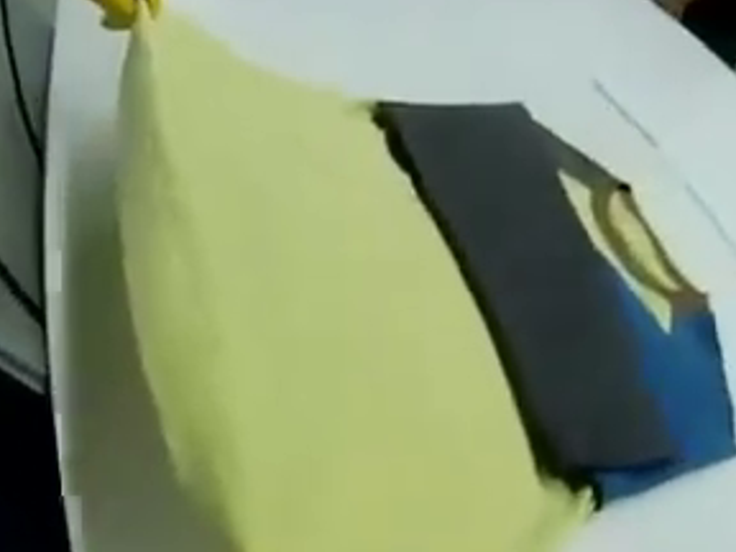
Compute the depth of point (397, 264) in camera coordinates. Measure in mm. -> 303 millimeters
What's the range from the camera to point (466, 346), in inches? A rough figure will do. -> 11 inches
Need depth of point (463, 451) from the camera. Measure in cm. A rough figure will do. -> 25 centimeters
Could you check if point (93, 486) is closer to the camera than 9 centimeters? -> no
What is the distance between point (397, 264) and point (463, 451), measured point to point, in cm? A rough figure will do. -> 11 centimeters
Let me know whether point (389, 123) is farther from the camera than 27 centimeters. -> yes
